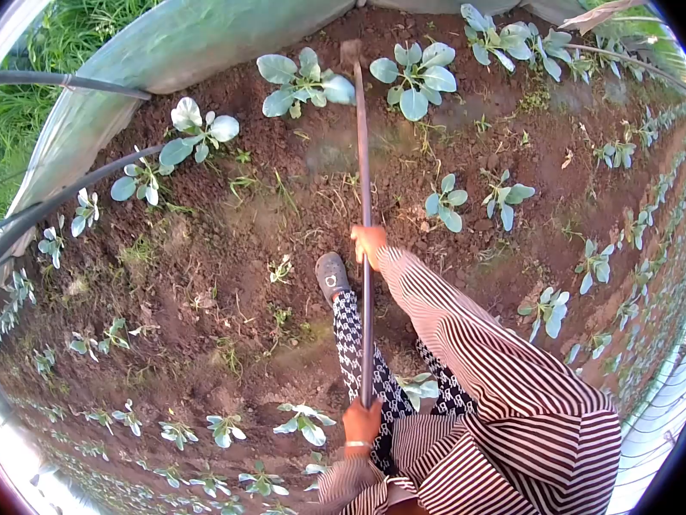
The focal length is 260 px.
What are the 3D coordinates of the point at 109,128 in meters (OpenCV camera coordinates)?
(-0.927, -0.503, 0.636)

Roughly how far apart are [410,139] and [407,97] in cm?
20.0

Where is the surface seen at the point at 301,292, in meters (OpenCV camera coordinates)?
(-0.158, 0.136, 0.996)

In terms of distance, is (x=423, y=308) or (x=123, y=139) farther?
(x=123, y=139)

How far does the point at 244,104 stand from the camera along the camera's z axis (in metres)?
0.797

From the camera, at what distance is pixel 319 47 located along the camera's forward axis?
726mm

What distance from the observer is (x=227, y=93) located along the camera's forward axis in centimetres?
74.1

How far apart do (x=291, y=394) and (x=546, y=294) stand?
1.223 meters

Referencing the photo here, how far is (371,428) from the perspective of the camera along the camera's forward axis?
1.372ft

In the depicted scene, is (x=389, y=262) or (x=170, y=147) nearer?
(x=389, y=262)

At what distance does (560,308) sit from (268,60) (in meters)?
1.554

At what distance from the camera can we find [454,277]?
1072 millimetres

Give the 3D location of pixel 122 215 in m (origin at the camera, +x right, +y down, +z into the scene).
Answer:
(-0.913, -0.164, 0.794)

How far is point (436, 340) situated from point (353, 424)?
9.13 inches

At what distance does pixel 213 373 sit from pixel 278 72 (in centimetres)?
128.1

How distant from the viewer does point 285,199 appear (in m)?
0.937

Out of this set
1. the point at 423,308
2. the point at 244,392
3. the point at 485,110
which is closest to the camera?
the point at 423,308

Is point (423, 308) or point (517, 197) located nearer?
point (423, 308)

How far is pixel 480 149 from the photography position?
894 millimetres

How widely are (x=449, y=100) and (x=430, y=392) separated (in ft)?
3.948

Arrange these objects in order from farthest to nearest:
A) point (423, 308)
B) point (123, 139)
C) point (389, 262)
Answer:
point (123, 139)
point (389, 262)
point (423, 308)

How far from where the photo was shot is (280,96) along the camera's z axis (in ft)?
2.250

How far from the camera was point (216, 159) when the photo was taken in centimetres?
84.6
